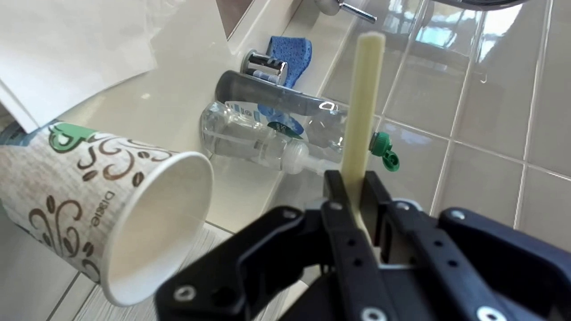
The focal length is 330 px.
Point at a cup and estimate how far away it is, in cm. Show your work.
Position in the image: (96, 183)
Opposite edges: (82, 273), (114, 134)
Span in pixels = sqrt((114 - 82)^2 + (273 - 134)^2) = 143 px
Physical span: about 7.3 cm
Distance from the camera = focal length * physical span / span in pixels = 330 * 7.3 / 143 = 16.8 cm
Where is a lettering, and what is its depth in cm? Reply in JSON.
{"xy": [102, 208], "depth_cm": 14.9}
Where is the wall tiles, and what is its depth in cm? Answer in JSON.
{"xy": [495, 107], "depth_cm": 48.7}
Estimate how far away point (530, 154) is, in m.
0.457
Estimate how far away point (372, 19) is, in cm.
50.1
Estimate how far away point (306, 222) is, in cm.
12.4
